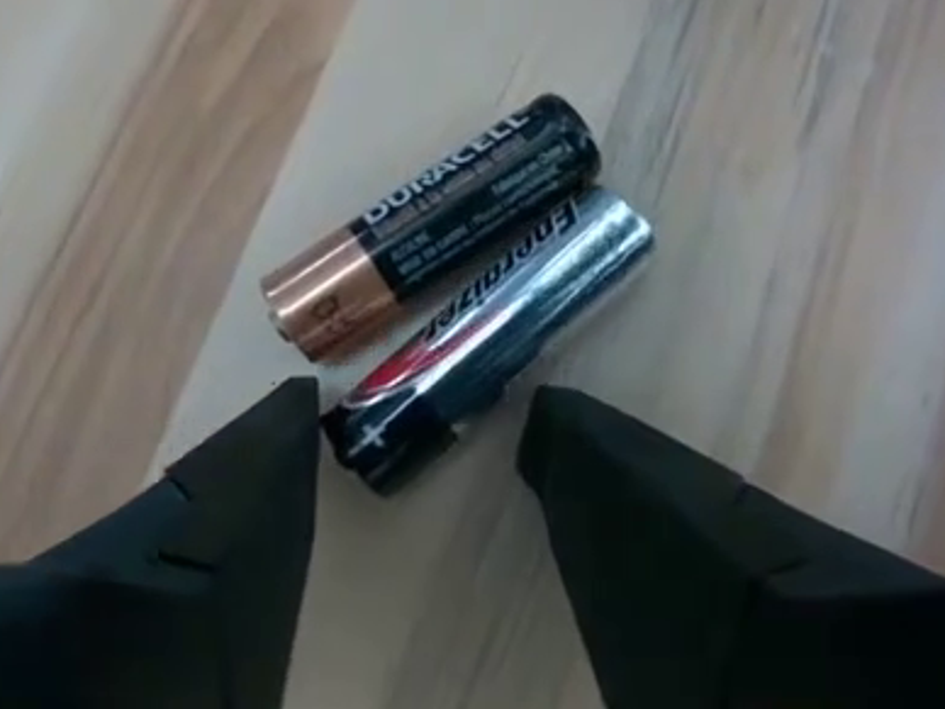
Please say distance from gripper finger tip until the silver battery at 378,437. 12 mm
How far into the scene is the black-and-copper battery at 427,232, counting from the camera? 105 mm
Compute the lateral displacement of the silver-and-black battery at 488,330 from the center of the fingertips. Right by 6 mm
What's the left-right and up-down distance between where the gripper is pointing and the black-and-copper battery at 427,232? Left by 1 mm, up by 26 mm
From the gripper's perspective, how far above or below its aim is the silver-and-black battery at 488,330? Up by 15 mm
